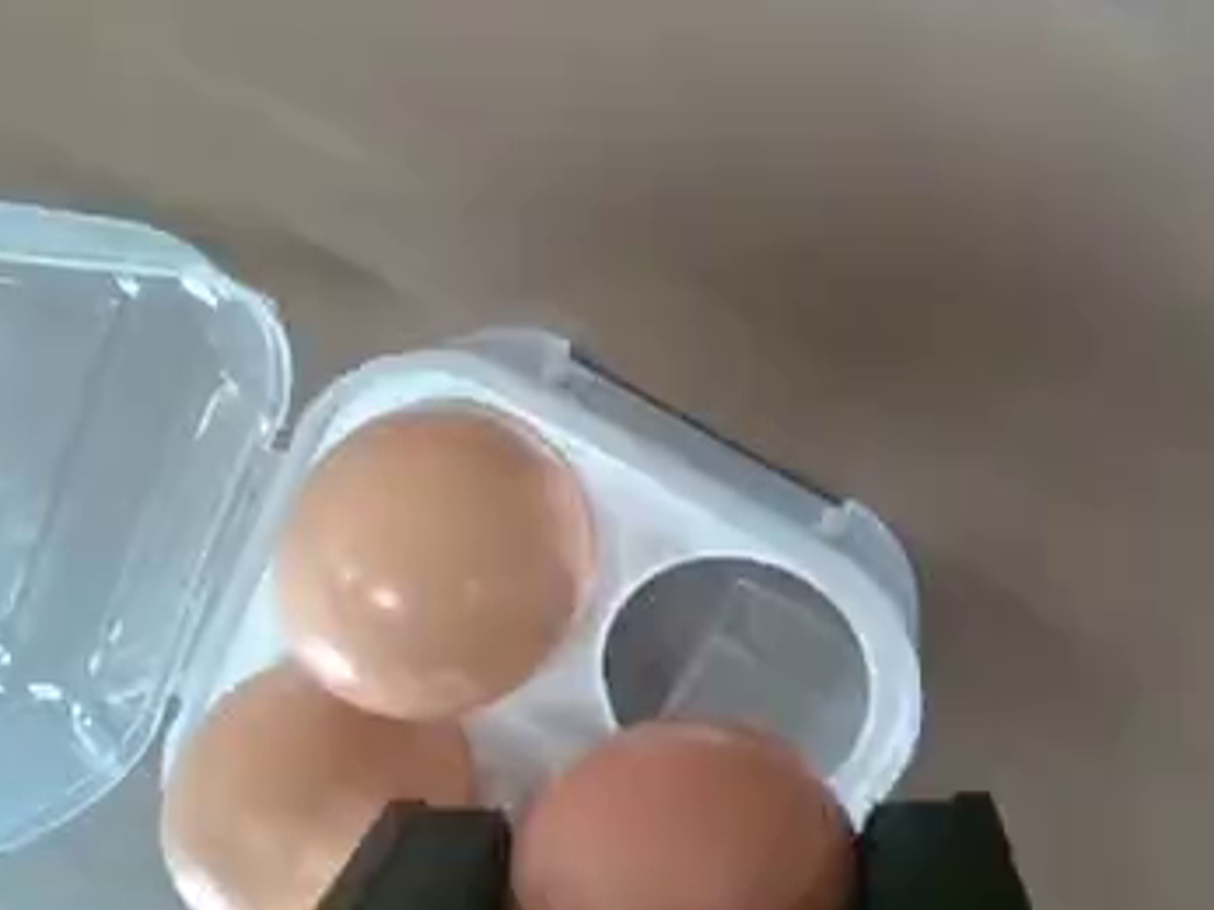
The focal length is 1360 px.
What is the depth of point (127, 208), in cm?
23.0
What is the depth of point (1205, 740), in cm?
22.8
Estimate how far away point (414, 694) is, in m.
0.181
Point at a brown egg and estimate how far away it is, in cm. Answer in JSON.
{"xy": [435, 554], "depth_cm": 17.9}
